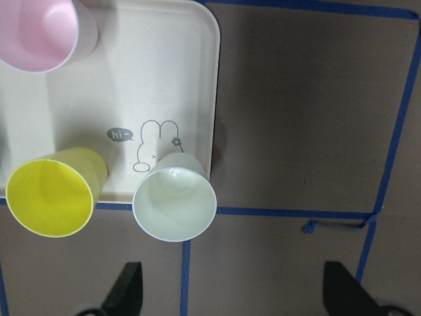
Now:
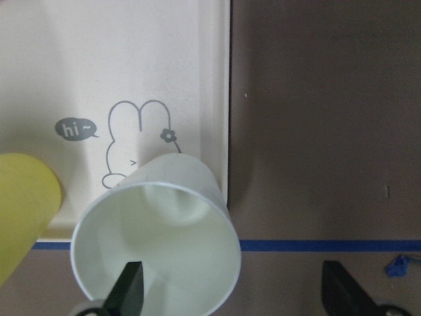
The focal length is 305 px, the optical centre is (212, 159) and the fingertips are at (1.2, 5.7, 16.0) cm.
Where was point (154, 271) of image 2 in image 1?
[167, 218]
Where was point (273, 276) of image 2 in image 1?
[235, 230]
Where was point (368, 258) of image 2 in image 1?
[292, 221]
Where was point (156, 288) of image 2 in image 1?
[169, 225]
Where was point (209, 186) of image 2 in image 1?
[200, 171]
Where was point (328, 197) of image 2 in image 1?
[270, 183]
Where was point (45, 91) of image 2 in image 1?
[103, 111]
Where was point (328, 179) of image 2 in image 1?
[270, 172]
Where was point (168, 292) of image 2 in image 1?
[176, 227]
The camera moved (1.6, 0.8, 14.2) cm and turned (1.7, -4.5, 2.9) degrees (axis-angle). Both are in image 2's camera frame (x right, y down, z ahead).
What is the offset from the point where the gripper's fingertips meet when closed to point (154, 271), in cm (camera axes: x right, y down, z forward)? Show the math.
Match in image 1: (167, 218)
Lens distortion: small
Corrected for the turn = (167, 218) rotated by (-1.7, 4.5, -2.9) degrees = (194, 229)
Parallax in y = 229 - 271 = -42 px
Pixels from centre = 229 - 159 = 70 px
Depth = (focal length × move down - pixels from centre × move ahead) / parallax = (305 × 0.8 - 70 × 14.2) / (-42) = (244 - 994) / (-42) = -750 / (-42) = 17.9 cm
Right of the camera = (x - centre x) × depth / focal length = (154 - 212) × 17.9 / 305 = -3.4 cm
Down from the camera = (y - centre y) × depth / focal length = (271 - 159) × 17.9 / 305 = 6.6 cm
From the fingertips = (right, down, depth) - fingertips = (-3.4, 6.6, 17.9) - (1.2, 5.7, 16.0) = (-4.6, 0.9, 1.9) cm
If I closed now, would that point be between the fingertips? no
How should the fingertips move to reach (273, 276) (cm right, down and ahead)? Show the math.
Match in image 1: (235, 230)
Lens distortion: small
Corrected for the turn = (235, 230) rotated by (-1.7, 4.5, -2.9) degrees = (263, 238)
Parallax in y = 238 - 276 = -38 px
Pixels from centre = 238 - 159 = 79 px
Depth = (focal length × move down - pixels from centre × move ahead) / parallax = (305 × 0.8 - 79 × 14.2) / (-38) = (244 - 1121.8) / (-38) = -877.8 / (-38) = 23.1 cm
Right of the camera = (x - centre x) × depth / focal length = (273 - 212) × 23.1 / 305 = 4.6 cm
Down from the camera = (y - centre y) × depth / focal length = (276 - 159) × 23.1 / 305 = 8.9 cm
From the fingertips = (right, down, depth) - fingertips = (4.6, 8.9, 23.1) - (1.2, 5.7, 16.0) = (3.4, 3.2, 7.1) cm
If I closed now, would that point be between the fingertips? no
